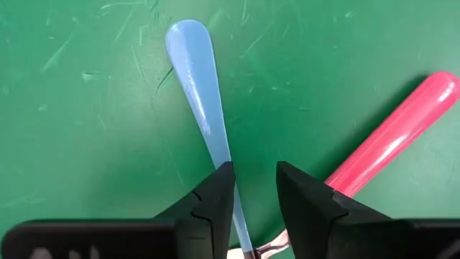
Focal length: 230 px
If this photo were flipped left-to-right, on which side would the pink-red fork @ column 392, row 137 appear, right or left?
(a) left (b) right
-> (a)
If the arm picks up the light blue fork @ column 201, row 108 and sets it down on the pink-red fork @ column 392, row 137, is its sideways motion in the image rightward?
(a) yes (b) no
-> (a)
